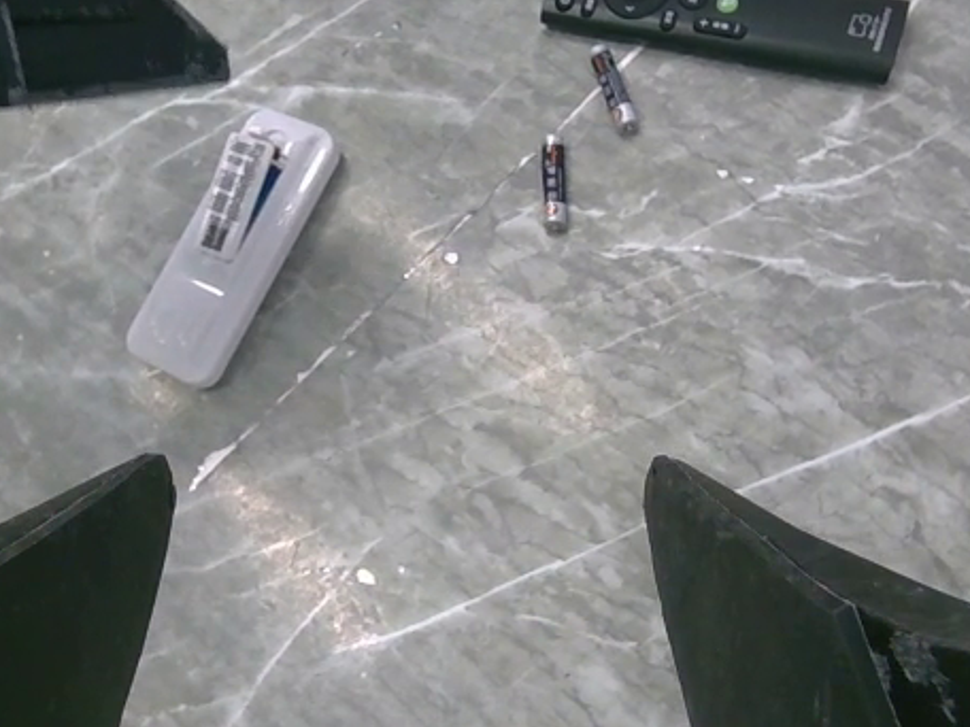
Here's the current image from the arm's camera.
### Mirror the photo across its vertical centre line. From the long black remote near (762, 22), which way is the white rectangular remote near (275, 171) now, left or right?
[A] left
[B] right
B

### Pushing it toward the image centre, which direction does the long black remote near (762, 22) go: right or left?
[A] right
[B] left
B

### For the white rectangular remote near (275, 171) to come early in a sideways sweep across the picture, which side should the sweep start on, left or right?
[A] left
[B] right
A

